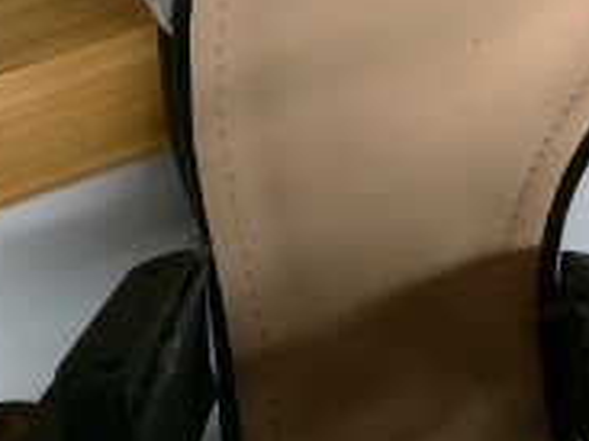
Tell me which of pixel (x=114, y=1) and the tan insole at (x=400, y=207) sits nearer to the lens.
Answer: tan insole at (x=400, y=207)
How far off is pixel (x=140, y=127) from whoever took this picture in metres? No need to be exact.
Answer: 0.12
If I'm looking through this camera, how far away is pixel (x=423, y=323) in metres? No need to be exact.
Answer: 0.09
how far away is pixel (x=230, y=40) from the camera in this shot
Measure in metres. No need to be exact.
Answer: 0.09
The tan insole at (x=400, y=207) to pixel (x=300, y=384), how far in metres? No need to be exact.
Answer: 0.03
Find the depth of pixel (x=300, y=384). Measure in metres. No need to be exact.
Answer: 0.09
How far away from the viewer does pixel (x=168, y=291) sit in metres? No need to be exact.
Answer: 0.09
how far between pixel (x=439, y=62) and pixel (x=140, y=127)
Measure in metres. No need to be exact.
Answer: 0.05
